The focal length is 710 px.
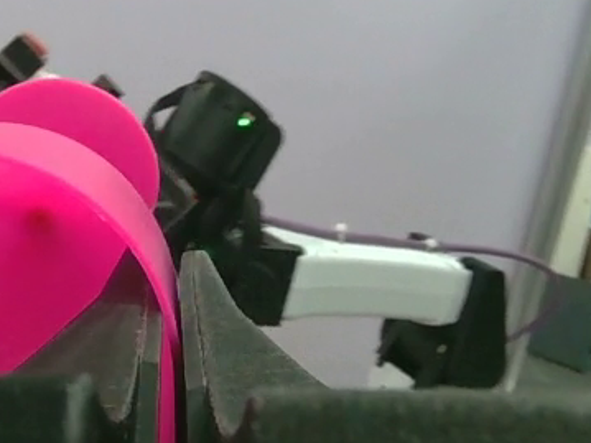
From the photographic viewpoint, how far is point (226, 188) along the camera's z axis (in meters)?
0.44

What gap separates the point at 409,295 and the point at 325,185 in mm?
321

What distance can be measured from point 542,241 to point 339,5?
0.36m

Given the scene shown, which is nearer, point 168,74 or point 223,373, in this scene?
point 223,373

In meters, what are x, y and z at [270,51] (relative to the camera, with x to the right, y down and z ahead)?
(-0.031, -0.199, 0.828)

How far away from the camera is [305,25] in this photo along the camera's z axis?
2.697 ft

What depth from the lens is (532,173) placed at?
2.921 ft

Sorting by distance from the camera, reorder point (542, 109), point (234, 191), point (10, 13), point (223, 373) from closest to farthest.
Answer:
point (223, 373) < point (234, 191) < point (10, 13) < point (542, 109)

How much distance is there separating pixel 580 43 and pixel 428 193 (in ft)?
0.77

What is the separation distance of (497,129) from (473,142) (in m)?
0.03

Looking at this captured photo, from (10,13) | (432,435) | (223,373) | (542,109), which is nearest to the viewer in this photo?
(432,435)

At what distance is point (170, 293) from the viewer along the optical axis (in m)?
0.11

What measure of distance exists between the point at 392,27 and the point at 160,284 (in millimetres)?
770

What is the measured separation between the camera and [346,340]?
94.4 cm

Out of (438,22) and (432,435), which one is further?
(438,22)

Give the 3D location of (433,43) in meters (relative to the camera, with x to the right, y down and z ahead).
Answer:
(0.155, -0.205, 0.839)

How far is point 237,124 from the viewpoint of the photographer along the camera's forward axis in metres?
0.43

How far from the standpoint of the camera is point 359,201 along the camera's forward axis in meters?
0.89

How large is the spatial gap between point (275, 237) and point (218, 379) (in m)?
0.41

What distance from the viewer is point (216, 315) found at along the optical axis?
4.03 inches

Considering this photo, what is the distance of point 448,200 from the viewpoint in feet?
2.93

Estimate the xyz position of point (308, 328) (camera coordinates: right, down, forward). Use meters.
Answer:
(0.012, 0.135, 0.937)

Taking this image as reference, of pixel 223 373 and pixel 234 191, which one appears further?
pixel 234 191
